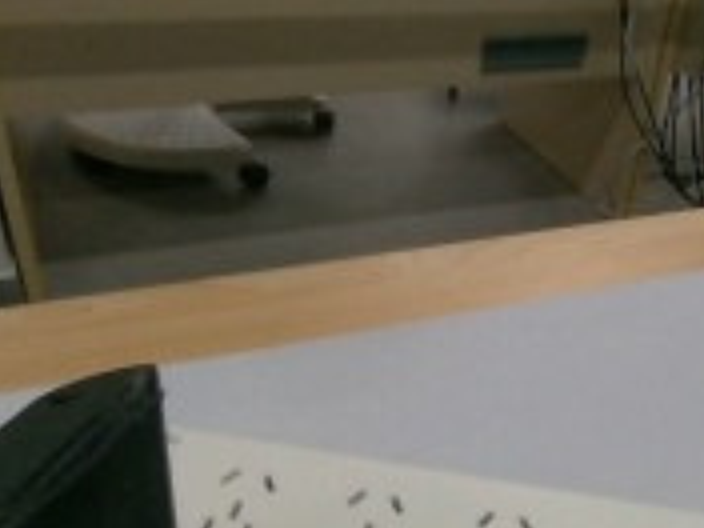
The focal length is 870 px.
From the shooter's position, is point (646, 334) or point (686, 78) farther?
point (686, 78)

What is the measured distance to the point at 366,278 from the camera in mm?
493

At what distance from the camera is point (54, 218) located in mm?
1772

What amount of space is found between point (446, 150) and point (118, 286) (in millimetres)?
897

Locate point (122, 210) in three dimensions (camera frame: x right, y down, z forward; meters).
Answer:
(-0.447, -0.102, 1.802)

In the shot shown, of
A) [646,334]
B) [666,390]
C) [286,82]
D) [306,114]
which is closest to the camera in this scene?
[666,390]

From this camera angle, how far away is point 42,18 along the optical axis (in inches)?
52.13

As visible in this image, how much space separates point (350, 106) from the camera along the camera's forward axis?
7.573 feet

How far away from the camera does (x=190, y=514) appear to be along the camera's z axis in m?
0.282

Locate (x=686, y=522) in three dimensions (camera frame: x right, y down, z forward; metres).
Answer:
(0.115, 0.089, 0.281)

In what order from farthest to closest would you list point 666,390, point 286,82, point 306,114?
point 306,114 > point 286,82 > point 666,390

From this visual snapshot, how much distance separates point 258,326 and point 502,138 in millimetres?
1840

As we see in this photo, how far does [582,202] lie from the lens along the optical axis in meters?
1.916

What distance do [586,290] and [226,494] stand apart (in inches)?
10.85

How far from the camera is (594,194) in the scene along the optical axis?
6.321 ft

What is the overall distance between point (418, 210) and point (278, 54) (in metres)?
0.514

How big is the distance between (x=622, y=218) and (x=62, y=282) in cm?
112.0

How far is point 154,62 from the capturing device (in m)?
1.413

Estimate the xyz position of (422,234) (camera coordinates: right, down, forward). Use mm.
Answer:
(145, -58, 1764)

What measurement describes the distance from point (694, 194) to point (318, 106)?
88.9cm

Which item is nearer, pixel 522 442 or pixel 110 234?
pixel 522 442

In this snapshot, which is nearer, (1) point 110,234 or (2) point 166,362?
(2) point 166,362

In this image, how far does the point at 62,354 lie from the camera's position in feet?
1.403
